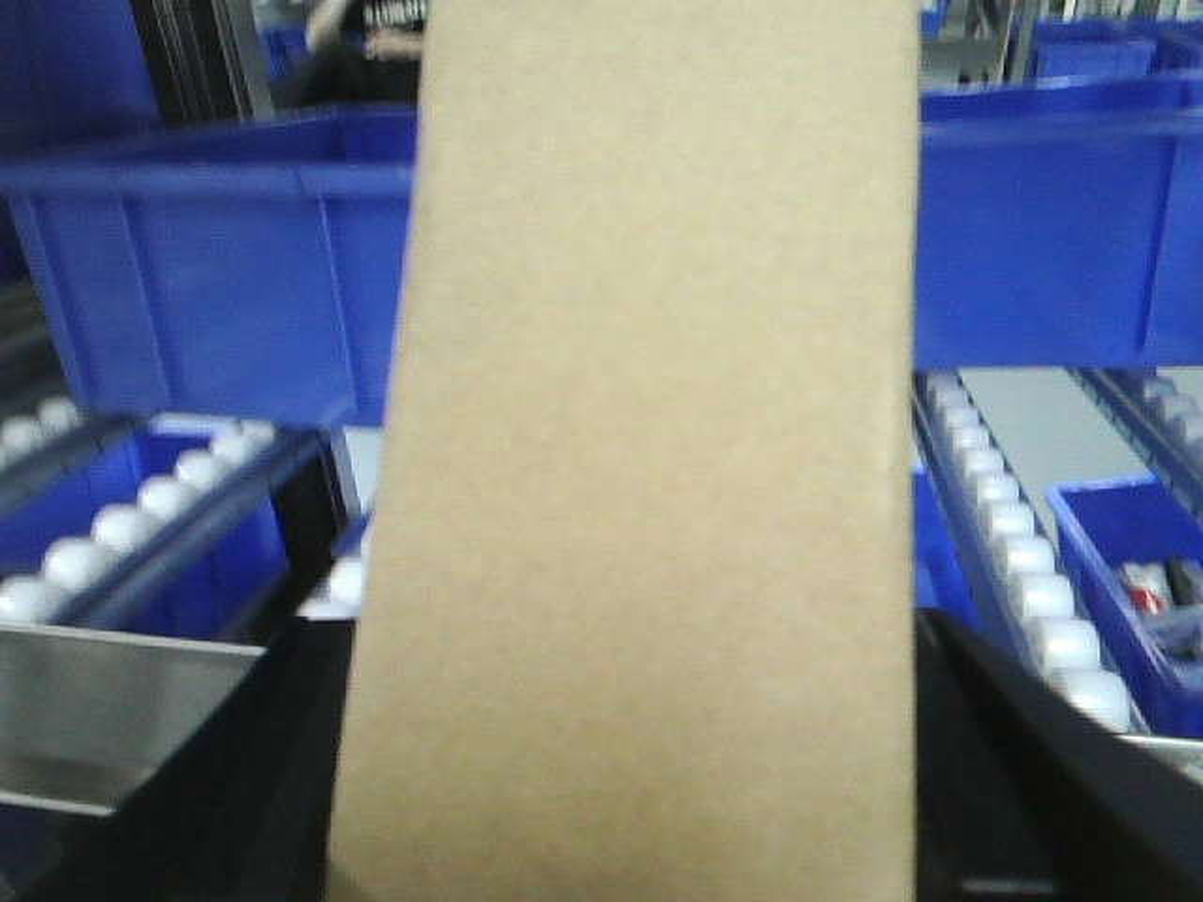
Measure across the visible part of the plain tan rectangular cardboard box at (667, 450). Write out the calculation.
Real size ≈ 4.6 cm
Edges: (386, 449), (911, 452)
Size in pixels = sqrt((911 - 386)^2 + (452 - 449)^2) = 525 px
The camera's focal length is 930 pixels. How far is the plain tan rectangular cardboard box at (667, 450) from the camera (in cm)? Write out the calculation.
Distance from the camera = focal length * real size / size in pixels = 930 * 4.6 / 525 = 8.1 cm
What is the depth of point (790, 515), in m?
0.078
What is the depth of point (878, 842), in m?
0.073
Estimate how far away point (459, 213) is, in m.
0.085
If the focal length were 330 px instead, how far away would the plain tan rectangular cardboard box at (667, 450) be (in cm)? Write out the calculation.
Distance from the camera = focal length * real size / size in pixels = 330 * 4.6 / 525 = 2.9 cm
